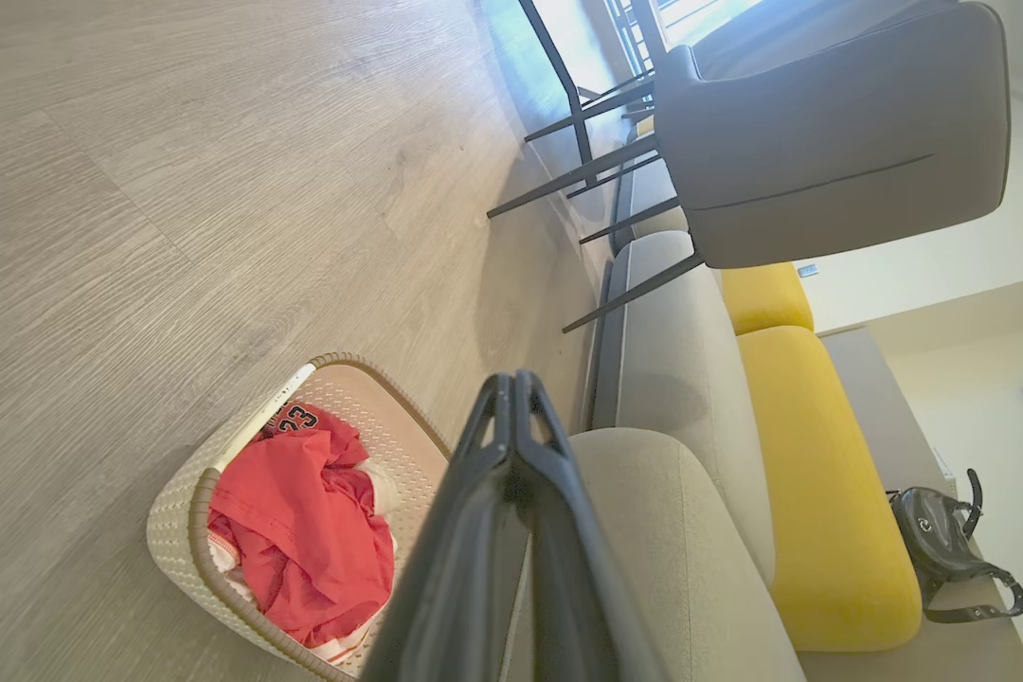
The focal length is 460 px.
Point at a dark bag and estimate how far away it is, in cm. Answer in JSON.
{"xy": [943, 539], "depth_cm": 139.8}
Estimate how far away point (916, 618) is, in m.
1.214
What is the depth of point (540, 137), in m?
1.536
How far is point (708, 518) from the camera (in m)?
0.649
